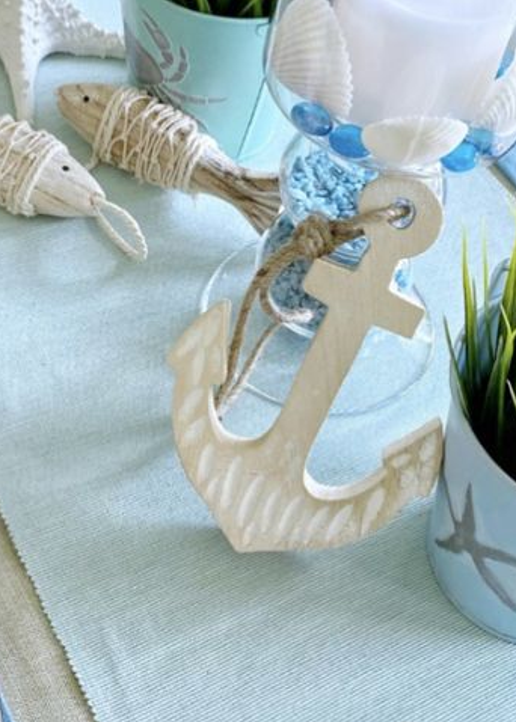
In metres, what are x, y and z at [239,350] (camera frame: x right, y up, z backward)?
(-0.01, 0.01, -0.59)

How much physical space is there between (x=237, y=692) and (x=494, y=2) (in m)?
0.29

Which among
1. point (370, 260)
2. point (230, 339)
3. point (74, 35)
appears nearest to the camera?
point (370, 260)

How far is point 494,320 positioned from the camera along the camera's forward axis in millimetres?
526

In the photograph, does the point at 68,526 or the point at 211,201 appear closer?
the point at 68,526

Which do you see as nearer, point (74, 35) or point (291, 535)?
point (291, 535)

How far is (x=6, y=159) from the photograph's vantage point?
654 mm

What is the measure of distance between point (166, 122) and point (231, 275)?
8 cm

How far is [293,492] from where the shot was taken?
21.6 inches

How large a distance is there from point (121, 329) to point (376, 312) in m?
0.17

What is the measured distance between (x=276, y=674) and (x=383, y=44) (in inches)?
10.0

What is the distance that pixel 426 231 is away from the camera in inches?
19.3

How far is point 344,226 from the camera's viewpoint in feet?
1.70

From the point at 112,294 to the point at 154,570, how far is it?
16 cm

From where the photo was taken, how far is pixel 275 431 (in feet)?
1.77

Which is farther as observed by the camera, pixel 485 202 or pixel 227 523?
pixel 485 202

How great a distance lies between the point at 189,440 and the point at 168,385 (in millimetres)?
72

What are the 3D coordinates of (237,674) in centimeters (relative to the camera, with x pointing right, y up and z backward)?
(-1, -12, -53)

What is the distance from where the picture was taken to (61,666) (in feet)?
1.72

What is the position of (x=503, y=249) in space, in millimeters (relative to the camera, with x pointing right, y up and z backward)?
(137, 62, -719)

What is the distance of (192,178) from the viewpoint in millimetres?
656

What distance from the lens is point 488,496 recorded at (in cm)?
50

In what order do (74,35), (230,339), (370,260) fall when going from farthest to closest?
1. (74,35)
2. (230,339)
3. (370,260)
